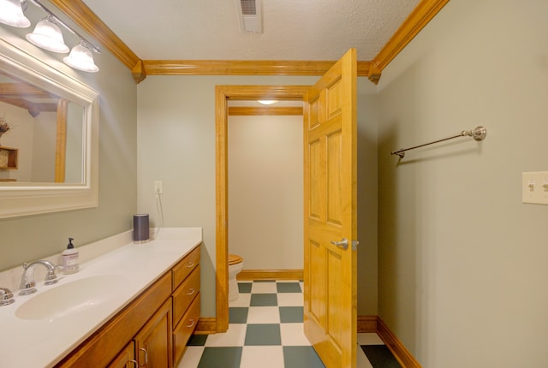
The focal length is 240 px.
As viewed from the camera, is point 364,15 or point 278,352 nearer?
point 364,15

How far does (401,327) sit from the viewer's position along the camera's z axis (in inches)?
67.8

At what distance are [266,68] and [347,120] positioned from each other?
1.06m

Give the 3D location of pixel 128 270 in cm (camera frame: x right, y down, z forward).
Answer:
(-79, 47, 130)

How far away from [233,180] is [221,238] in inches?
50.5

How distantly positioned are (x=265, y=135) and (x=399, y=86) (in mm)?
1799

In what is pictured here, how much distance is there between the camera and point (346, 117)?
1404mm

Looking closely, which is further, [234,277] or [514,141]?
[234,277]

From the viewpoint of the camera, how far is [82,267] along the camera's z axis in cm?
135

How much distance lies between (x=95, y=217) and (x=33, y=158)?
0.55 m

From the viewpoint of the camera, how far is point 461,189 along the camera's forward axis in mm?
1181

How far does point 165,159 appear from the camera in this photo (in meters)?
2.10

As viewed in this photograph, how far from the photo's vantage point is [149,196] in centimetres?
210

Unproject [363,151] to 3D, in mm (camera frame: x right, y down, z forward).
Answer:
(805, -289, 2146)

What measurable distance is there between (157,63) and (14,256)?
5.55 feet

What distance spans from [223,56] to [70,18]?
38.7 inches

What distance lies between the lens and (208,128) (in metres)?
2.12

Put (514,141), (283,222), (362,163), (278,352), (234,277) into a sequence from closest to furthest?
1. (514,141)
2. (278,352)
3. (362,163)
4. (234,277)
5. (283,222)

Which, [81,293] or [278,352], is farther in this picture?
[278,352]

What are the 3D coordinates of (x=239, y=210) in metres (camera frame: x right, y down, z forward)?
(-0.47, 0.36, 3.25)

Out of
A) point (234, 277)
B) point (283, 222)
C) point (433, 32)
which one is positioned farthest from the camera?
point (283, 222)

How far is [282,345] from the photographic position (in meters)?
1.89

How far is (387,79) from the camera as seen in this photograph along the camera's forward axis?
1.96 meters
